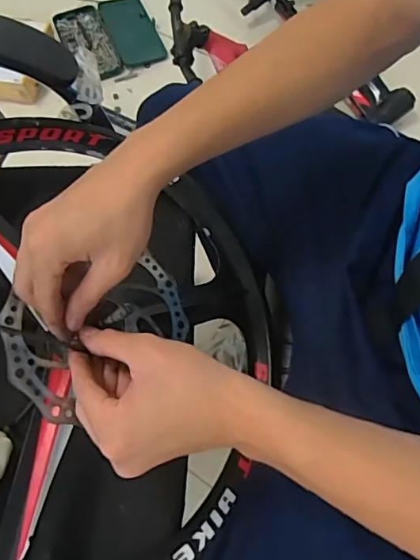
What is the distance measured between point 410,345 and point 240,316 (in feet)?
0.586

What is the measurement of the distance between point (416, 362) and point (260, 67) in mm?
265

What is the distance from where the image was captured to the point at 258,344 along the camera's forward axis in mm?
543

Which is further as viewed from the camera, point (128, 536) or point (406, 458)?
point (128, 536)

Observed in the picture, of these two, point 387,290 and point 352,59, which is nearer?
point 352,59

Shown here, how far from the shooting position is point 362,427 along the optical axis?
1.063 ft

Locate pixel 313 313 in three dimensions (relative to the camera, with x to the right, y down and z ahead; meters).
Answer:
(0.099, 0.028, 0.495)

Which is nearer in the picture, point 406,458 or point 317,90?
point 406,458

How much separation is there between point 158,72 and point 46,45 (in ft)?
2.740

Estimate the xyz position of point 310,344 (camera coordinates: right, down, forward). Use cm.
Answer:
(9.5, 5.7, 49.6)

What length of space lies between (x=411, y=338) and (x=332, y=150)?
0.725ft

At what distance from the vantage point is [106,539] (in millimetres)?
447

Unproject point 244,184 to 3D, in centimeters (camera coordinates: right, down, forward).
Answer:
(3.8, -10.9, 54.7)

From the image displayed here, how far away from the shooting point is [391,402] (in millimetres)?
425

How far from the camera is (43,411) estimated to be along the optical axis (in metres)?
0.367

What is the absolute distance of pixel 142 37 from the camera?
1213mm

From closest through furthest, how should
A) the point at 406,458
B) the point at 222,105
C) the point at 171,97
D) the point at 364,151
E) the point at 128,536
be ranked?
the point at 406,458 → the point at 222,105 → the point at 128,536 → the point at 364,151 → the point at 171,97

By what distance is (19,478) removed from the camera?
0.411 m

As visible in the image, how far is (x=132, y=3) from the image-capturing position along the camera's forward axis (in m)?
1.259

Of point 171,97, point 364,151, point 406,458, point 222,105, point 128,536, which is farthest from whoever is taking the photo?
point 171,97

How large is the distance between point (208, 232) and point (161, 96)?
21.5cm

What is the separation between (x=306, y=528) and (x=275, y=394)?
0.146 metres

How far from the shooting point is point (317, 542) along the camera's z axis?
15.99 inches
